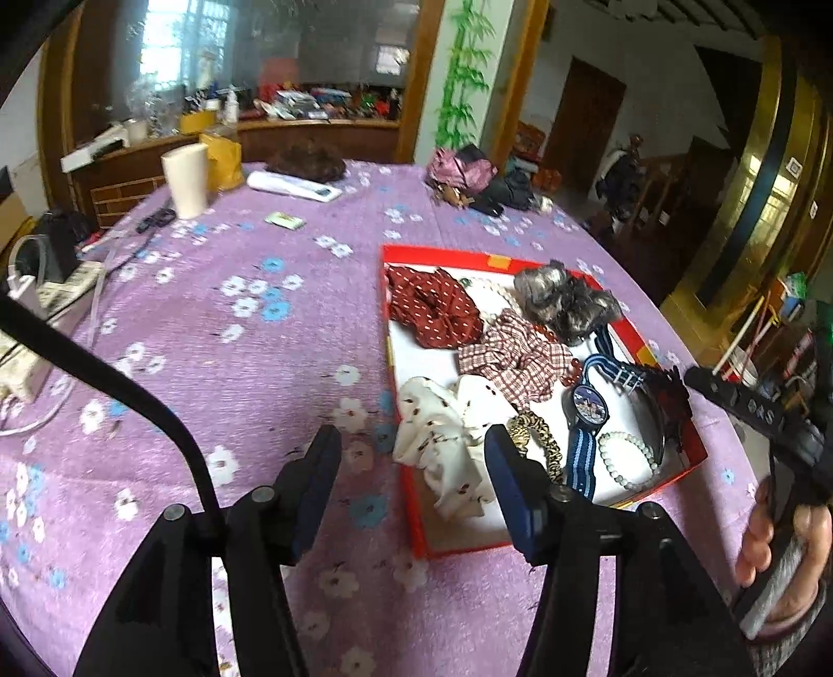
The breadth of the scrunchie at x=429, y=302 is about 0.07 m.
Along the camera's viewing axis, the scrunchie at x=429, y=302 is 0.24 m out.
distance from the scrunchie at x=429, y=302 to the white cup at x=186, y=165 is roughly 0.39 m
